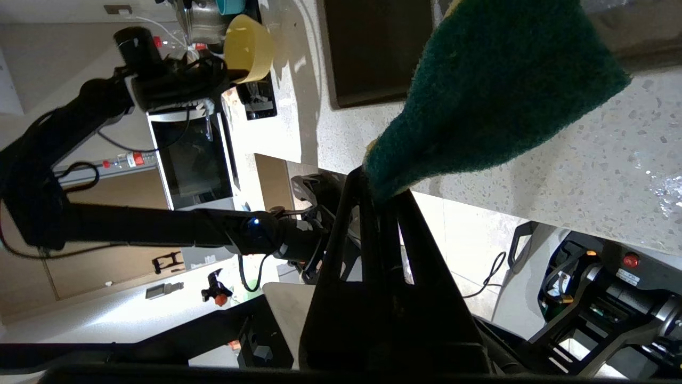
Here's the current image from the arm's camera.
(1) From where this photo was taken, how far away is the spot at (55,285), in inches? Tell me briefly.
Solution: Measured from the camera, the spot at (55,285) is 116.1 inches away.
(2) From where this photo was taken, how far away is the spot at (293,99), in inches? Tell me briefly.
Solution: Measured from the camera, the spot at (293,99) is 26.4 inches away.
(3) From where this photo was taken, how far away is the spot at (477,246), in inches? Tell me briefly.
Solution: Measured from the camera, the spot at (477,246) is 58.8 inches away.
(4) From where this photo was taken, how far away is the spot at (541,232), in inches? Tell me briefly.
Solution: Measured from the camera, the spot at (541,232) is 37.4 inches away.
